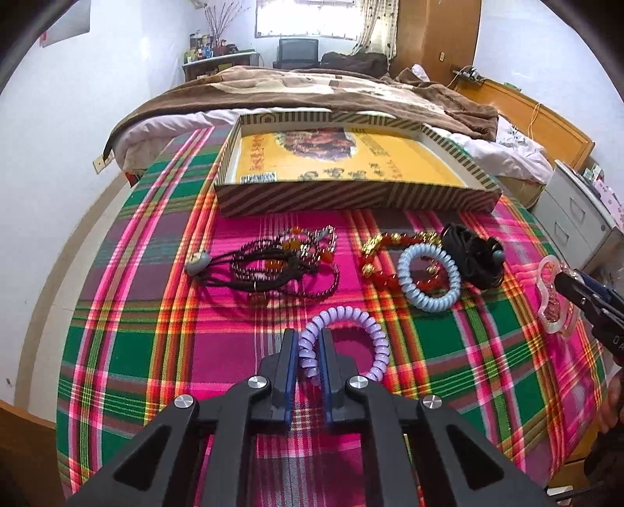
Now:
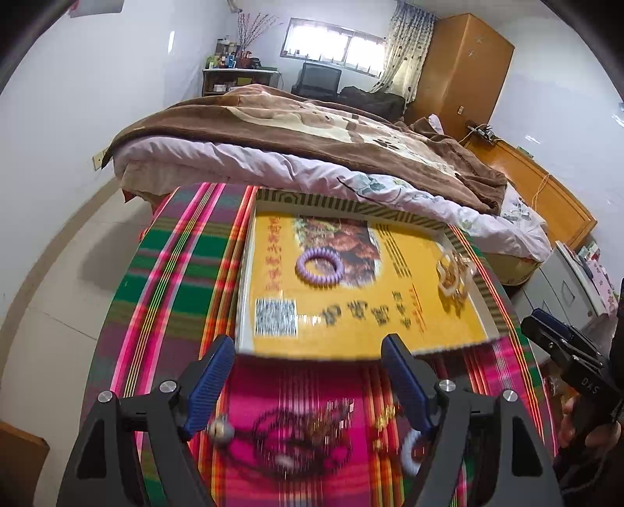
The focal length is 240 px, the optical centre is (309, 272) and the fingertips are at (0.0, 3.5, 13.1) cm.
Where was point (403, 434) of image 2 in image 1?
[397, 259]
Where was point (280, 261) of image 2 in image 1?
[262, 154]
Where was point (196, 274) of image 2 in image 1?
[190, 175]
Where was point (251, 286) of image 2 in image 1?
[237, 170]
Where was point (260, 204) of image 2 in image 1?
[244, 128]
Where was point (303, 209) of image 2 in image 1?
[282, 125]
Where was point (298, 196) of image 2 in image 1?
[276, 115]
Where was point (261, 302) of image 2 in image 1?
[246, 177]
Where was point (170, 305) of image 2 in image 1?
[168, 197]
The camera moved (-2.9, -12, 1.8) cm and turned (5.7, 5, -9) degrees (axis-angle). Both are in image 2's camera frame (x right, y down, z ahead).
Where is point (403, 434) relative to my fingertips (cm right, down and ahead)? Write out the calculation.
Same point in image 1: (397, 259)
Lens distortion: too large to triangulate
Depth by eye ≈ 16.4 cm
Right of the camera ≈ 8.3 cm
Down from the camera ≈ 14.3 cm
Offset = (right, down, depth) - fingertips = (8.3, 14.3, 16.4) - (0.0, 3.5, 13.1) = (8.3, 10.8, 3.3) cm
Would closing now pinch that exact spot? no
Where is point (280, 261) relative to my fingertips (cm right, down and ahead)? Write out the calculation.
Same point in image 1: (262, 154)
Lens distortion: too large to triangulate
Depth by eye ≈ 26.8 cm
Right of the camera = (x - centre x) · depth / focal length = (280 - 309) · 26.8 / 240 = -3.2 cm
Down from the camera = (y - centre y) · depth / focal length = (261 - 272) · 26.8 / 240 = -1.2 cm
Offset = (right, down, depth) - fingertips = (-3.2, -1.2, 26.8) - (0.0, 3.5, 13.1) = (-3.2, -4.7, 13.7) cm
Would closing now pinch that exact spot? no
